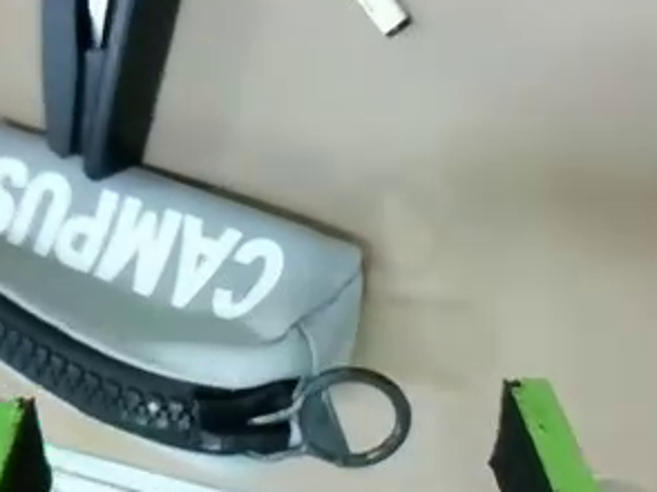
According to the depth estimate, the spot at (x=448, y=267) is 311 mm from the camera.
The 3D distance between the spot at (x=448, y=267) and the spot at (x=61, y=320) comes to 146 mm.
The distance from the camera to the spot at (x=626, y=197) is 274 mm.
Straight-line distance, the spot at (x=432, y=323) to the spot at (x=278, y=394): 78 mm.
